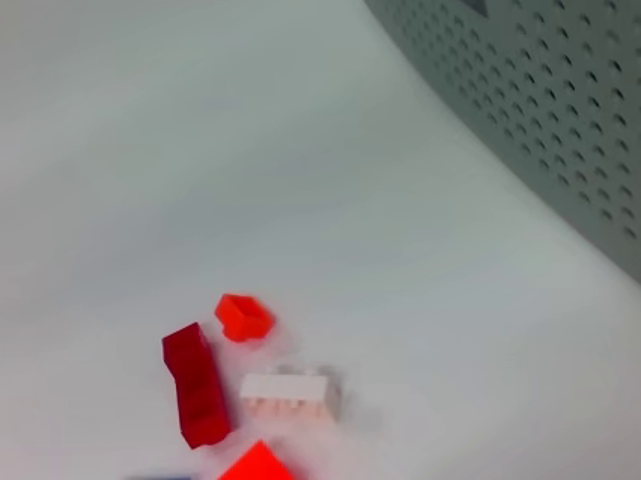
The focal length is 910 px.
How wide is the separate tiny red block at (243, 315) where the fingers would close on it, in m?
0.021 metres

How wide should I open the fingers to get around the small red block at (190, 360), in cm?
1.6 centimetres

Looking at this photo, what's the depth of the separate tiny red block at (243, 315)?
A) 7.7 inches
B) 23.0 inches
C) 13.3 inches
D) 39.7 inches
C)

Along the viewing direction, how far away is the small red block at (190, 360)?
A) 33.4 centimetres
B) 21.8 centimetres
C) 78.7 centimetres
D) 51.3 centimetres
A)

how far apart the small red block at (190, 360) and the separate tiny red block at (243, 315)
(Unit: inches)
1.0 inches

